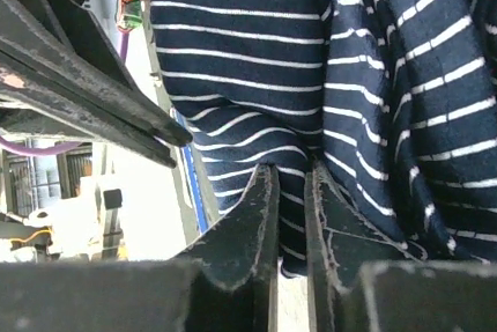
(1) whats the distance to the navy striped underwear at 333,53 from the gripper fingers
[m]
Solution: 0.043
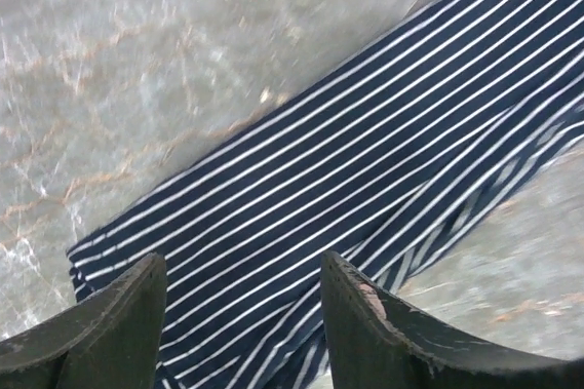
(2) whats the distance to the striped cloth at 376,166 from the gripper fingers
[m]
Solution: 0.082
